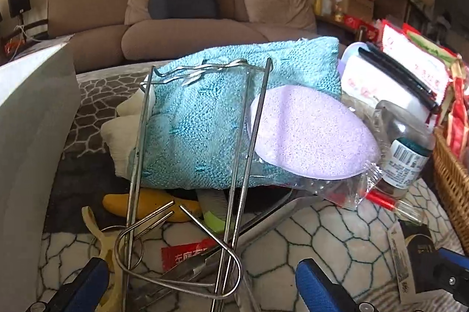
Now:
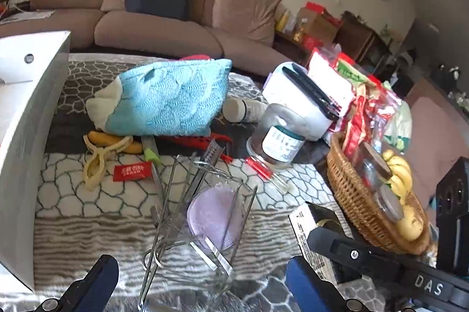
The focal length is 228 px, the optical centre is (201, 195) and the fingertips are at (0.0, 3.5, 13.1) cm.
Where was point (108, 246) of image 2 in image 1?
out of view
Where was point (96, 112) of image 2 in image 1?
[112, 147]
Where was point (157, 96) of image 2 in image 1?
[215, 111]
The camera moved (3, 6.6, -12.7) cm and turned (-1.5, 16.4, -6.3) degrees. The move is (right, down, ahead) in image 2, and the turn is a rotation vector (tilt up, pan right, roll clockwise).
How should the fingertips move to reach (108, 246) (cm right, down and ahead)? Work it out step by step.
Same point in image 1: out of view, so can't triangulate
Depth by eye ~ 20.3 cm
Right of the camera ~ -9.0 cm
Down from the camera ~ 4.9 cm
Offset = (right, down, depth) - fingertips = (-9.0, 4.9, 20.3) - (0.0, 3.5, 13.1) = (-9.0, 1.4, 7.2) cm
Is that point where the fingertips would close? no
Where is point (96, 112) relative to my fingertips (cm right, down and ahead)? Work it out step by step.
Same point in image 1: (112, 147)
Lens distortion: too large to triangulate
Depth by eye ~ 27.4 cm
Right of the camera ~ -14.5 cm
Down from the camera ~ -11.4 cm
Offset = (right, down, depth) - fingertips = (-14.5, -11.4, 27.4) - (0.0, 3.5, 13.1) = (-14.5, -14.9, 14.3) cm
Is that point where the fingertips would close? no
